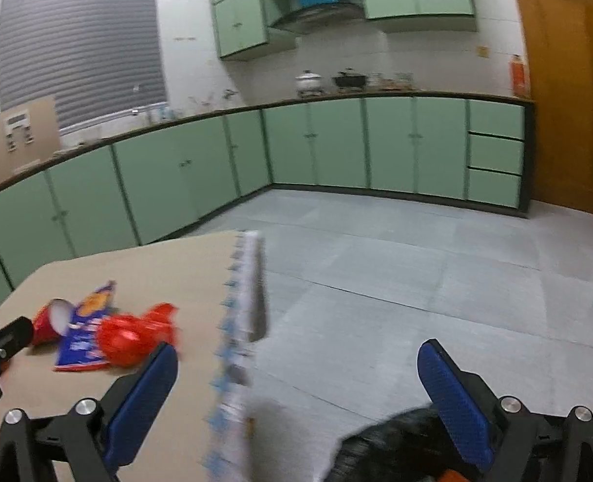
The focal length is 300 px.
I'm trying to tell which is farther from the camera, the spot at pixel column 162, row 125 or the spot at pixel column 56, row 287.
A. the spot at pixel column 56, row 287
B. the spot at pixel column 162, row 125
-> B
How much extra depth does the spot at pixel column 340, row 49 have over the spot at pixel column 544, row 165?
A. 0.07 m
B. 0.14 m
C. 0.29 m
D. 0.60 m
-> D
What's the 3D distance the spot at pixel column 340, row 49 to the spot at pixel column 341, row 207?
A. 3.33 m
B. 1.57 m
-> B
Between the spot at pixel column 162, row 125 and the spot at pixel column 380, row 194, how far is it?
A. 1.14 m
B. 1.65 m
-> B
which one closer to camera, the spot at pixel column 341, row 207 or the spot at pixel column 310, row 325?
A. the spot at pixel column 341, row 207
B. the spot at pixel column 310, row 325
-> B
